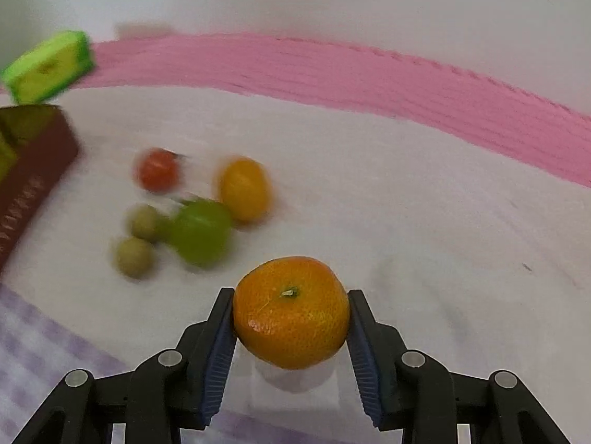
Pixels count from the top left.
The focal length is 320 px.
Question: I'm wondering whether the orange fruit at pixel (289, 304) is less wide than 5 centimetres. True or false?
Answer: True

Question: Measure the width of the green fruit at pixel (200, 229) from the image. Answer in cm. Roughly is fine. Digits only.
Answer: 3

Question: When you look at this photo, can you tell me which of the two, the cloth at pixel (516, 233) or the orange fruit at pixel (289, 304), is positioned farther away from the camera that took it?
Answer: cloth

Question: Work out how far the red tomato at pixel (156, 172) is from the camera's viewpoint. Answer in cm. Roughly is fine. Digits only.
Answer: 20

